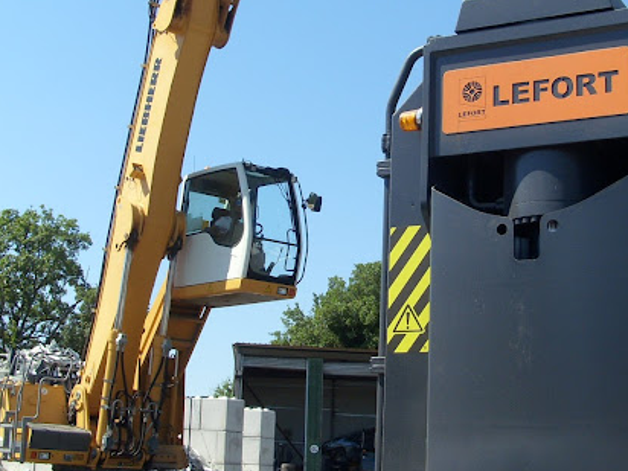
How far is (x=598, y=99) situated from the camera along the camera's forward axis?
3.71 metres

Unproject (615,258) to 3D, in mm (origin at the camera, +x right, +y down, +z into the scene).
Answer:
(1024, 78, 3570)

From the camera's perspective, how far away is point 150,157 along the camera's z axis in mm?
11969

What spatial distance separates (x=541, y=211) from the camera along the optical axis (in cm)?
377

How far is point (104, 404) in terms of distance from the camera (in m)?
11.6

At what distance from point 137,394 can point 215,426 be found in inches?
402

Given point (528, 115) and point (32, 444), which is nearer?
point (528, 115)

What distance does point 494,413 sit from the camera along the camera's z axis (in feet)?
12.0

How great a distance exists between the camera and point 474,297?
3775 millimetres

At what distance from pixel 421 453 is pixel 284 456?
1166 inches

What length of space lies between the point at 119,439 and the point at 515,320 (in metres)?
8.68

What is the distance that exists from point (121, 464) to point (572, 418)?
894 centimetres

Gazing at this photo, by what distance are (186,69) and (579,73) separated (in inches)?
346

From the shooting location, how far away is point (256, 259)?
38.4 ft

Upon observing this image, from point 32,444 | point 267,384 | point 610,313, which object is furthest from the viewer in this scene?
point 267,384

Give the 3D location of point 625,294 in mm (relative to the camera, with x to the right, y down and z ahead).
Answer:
(1049, 200, 3536)

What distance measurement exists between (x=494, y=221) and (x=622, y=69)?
70 centimetres

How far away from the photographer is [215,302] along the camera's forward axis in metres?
12.2

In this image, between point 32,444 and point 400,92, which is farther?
point 32,444

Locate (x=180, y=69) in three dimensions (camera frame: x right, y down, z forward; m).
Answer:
(-1.52, -1.90, 12.05)

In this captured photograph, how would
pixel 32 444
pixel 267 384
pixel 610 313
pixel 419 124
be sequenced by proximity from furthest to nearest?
pixel 267 384 > pixel 32 444 > pixel 419 124 > pixel 610 313

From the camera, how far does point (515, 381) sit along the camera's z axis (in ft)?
11.9

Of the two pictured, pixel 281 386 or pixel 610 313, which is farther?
pixel 281 386
